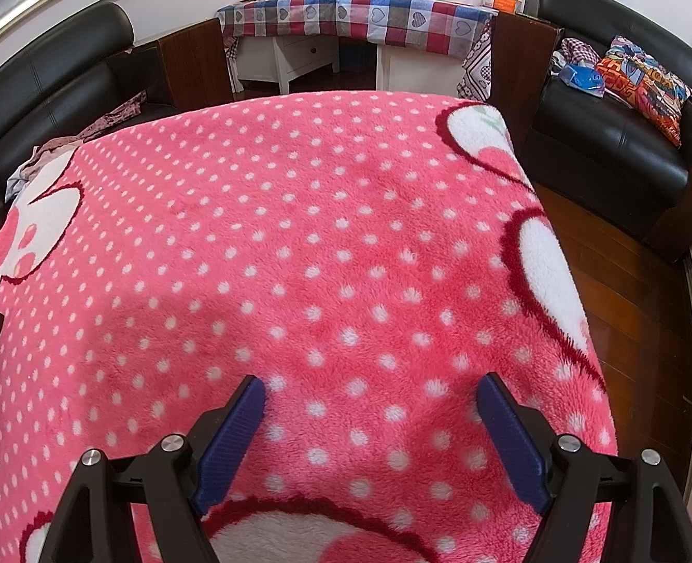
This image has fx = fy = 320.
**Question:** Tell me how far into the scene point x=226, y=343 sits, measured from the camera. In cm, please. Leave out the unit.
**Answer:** 13.1

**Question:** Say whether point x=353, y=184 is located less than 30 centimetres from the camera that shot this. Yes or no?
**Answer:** Yes.

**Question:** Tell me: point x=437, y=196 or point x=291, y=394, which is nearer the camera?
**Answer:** point x=291, y=394

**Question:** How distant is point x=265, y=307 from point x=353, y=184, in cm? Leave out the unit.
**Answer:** 8.7

